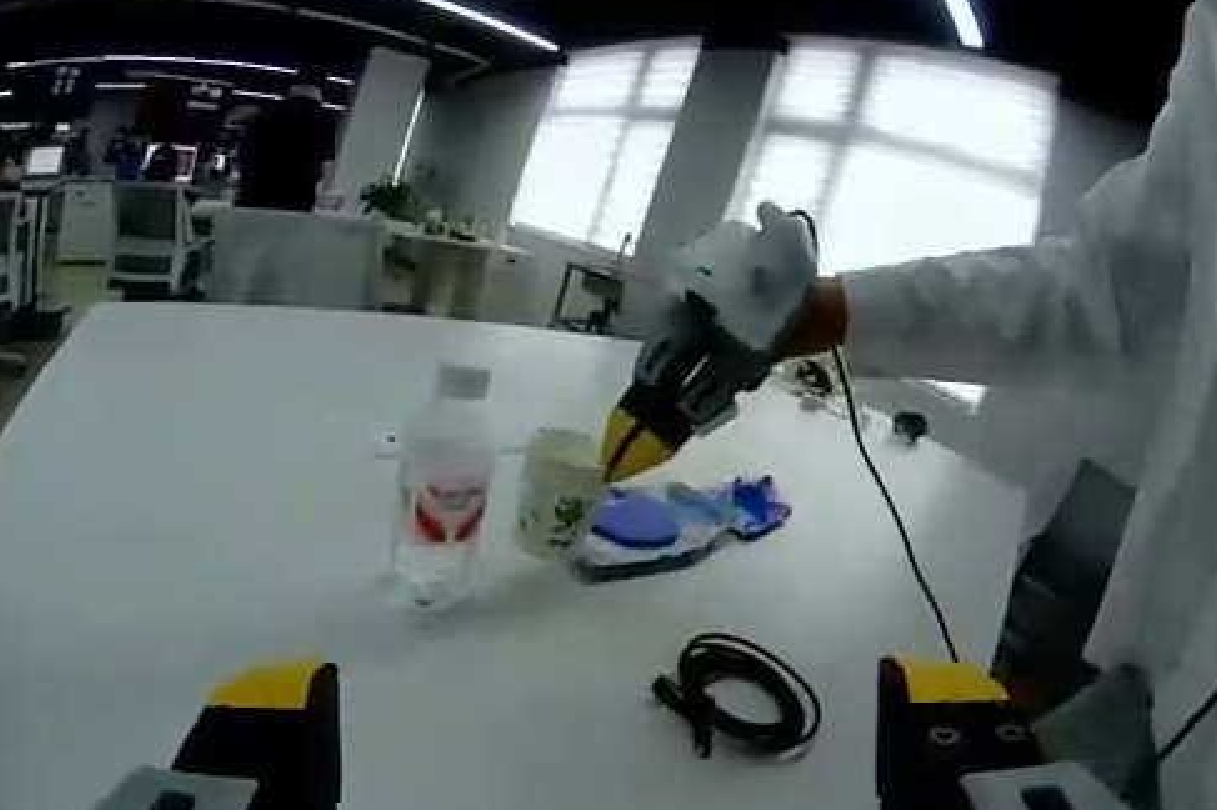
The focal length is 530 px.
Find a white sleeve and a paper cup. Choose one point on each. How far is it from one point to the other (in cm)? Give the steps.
White sleeve: pixel (990, 336), depth ≈ 28.7 cm
Paper cup: pixel (558, 493), depth ≈ 36.0 cm
Difference in the image plane ≈ 31.5 cm
Depth difference = 36.0 - 28.7 = 7.3 cm
Distance = √(difference in the image plane² + depth difference²) = √(31.5² + 7.3²) = 32.3 cm
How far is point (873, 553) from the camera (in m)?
0.66
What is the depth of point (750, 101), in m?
2.67
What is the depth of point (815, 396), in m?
1.65
